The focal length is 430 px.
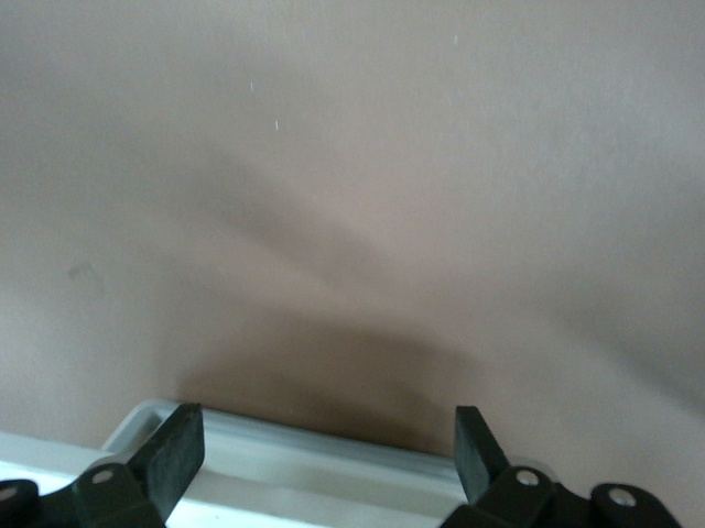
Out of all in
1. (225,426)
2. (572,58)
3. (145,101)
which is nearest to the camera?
(572,58)

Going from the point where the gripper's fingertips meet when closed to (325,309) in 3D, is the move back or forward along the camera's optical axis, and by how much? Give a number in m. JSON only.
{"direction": "forward", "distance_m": 0.121}

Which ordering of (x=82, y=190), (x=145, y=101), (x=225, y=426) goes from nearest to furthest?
1. (x=145, y=101)
2. (x=82, y=190)
3. (x=225, y=426)

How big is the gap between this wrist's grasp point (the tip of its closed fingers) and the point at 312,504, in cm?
6.9

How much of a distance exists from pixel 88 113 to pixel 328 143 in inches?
5.82

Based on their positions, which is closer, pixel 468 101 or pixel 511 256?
pixel 468 101

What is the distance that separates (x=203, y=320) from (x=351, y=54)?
0.644ft

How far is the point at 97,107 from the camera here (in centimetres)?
25.5

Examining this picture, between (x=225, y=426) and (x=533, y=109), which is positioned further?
(x=225, y=426)

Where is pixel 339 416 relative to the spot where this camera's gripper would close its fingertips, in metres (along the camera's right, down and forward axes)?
(-0.002, 0.046, 0.149)

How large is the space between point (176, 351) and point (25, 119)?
17.5 centimetres

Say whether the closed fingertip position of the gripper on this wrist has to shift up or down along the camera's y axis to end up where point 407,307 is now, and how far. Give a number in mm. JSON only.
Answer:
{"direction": "up", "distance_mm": 37}

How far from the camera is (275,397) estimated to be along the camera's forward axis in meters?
0.313

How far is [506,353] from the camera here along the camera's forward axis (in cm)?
28.4

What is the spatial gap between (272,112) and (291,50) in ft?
0.115

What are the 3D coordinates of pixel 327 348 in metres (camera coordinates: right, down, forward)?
(-0.020, 0.055, 0.295)

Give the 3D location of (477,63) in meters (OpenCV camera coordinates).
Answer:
(0.065, -0.111, 0.228)

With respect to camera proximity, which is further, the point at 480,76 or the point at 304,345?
the point at 304,345

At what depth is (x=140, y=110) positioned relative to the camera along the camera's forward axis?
253mm

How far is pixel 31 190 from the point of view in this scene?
0.907 ft

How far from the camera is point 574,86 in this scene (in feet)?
0.746

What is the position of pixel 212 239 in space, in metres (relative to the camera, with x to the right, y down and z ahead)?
(-0.093, -0.019, 0.276)

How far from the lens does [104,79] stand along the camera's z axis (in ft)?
0.816

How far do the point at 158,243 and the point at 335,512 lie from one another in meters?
0.196

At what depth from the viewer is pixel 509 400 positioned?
11.65 inches

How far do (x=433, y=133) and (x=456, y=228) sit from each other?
57mm

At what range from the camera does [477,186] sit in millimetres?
249
